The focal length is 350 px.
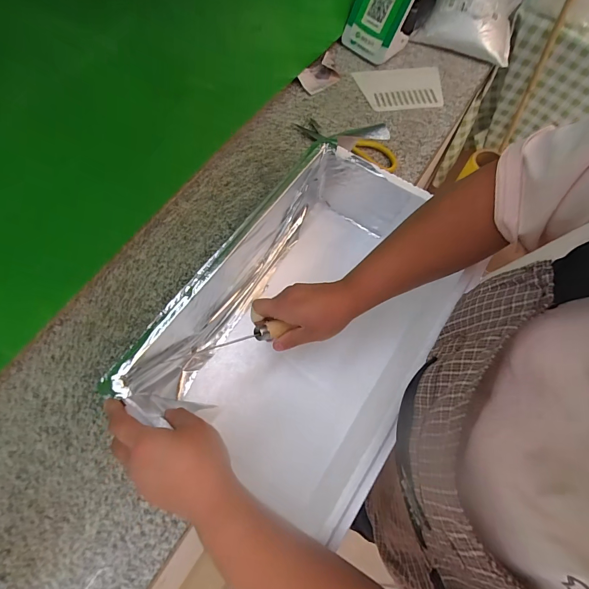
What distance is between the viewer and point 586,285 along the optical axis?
0.205 m

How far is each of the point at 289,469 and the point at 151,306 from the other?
301 millimetres

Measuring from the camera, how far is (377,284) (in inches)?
14.95

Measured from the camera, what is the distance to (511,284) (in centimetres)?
25.4

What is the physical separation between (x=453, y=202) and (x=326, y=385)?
27.7 cm

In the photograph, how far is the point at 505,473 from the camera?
203 mm

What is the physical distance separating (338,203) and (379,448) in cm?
37.4

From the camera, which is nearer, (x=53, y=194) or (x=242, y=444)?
(x=242, y=444)

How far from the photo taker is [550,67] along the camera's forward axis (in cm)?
80.8

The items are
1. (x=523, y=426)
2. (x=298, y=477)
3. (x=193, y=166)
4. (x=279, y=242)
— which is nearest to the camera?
(x=523, y=426)

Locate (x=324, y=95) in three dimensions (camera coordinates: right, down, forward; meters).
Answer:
(0.065, -0.426, 0.753)

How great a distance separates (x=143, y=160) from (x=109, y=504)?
0.747 metres

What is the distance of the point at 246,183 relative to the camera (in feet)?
2.090

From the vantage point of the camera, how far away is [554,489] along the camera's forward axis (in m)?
0.181

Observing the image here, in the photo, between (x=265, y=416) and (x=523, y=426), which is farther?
(x=265, y=416)

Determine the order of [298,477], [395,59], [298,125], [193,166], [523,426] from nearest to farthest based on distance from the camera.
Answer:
[523,426]
[298,477]
[298,125]
[395,59]
[193,166]

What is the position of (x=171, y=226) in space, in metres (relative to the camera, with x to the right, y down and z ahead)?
(-0.206, -0.114, 0.588)

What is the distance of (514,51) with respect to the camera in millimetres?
827

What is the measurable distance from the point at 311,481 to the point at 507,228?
0.349m

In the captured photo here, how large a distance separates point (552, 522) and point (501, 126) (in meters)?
1.097

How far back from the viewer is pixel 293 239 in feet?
1.843

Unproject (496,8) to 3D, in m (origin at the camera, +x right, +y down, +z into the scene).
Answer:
(0.425, -0.602, 0.742)

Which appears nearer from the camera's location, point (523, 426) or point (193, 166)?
point (523, 426)
